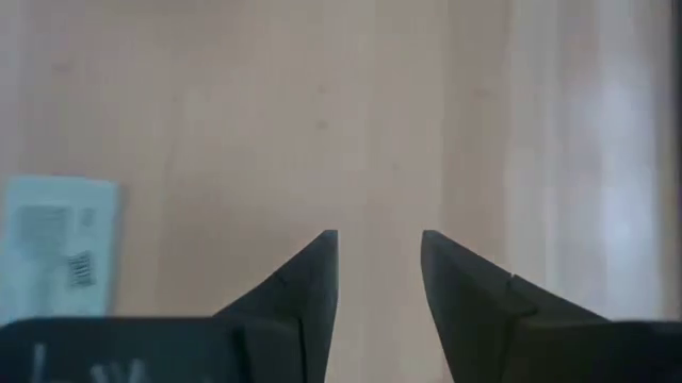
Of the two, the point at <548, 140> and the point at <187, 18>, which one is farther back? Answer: The point at <548, 140> is more distant.
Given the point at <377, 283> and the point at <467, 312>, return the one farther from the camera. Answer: That would be the point at <377, 283>.
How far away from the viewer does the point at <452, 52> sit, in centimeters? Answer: It's roughly 20.6 centimetres from the lens.
